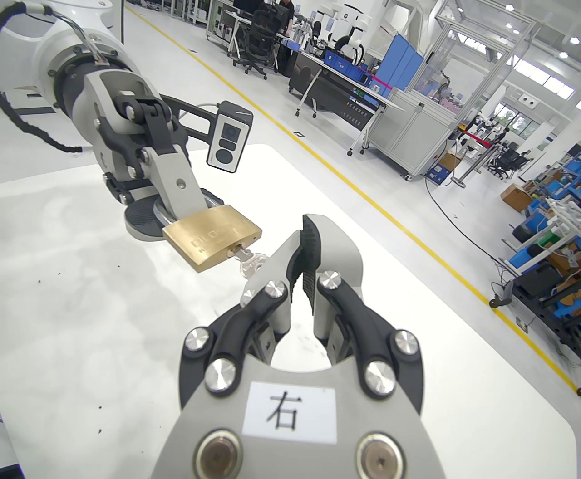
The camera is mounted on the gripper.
* **nearer to lens (the spot at column 91, row 133 / the spot at column 451, row 398):** the spot at column 91, row 133
* **nearer to lens (the spot at column 330, row 381 / the spot at column 466, row 111):** the spot at column 330, row 381
* **nearer to lens (the spot at column 402, row 124 / the spot at column 208, row 55):** the spot at column 402, row 124
* **lens-to-spot at column 180, row 185 distance:** 136 mm
* **range the spot at column 91, row 133 to the spot at column 466, row 111:** 3016 mm
* **Euclidean the spot at column 208, row 55–the spot at column 402, row 124:** 3339 mm
* **Distance (the spot at column 180, row 185, the spot at column 451, row 398):** 461 mm
